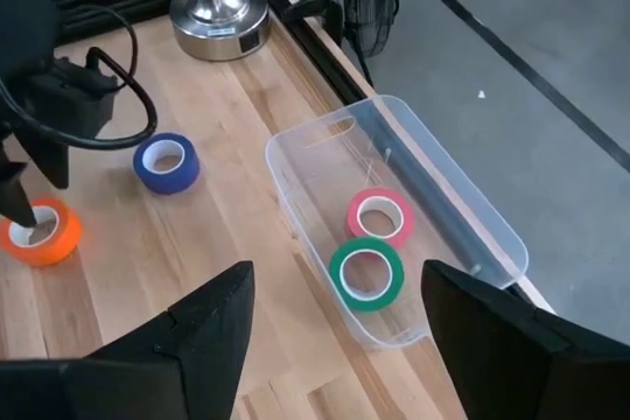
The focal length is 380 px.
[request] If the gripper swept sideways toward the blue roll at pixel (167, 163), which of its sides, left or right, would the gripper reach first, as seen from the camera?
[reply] right
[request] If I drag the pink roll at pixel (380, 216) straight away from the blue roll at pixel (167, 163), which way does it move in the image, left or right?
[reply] right
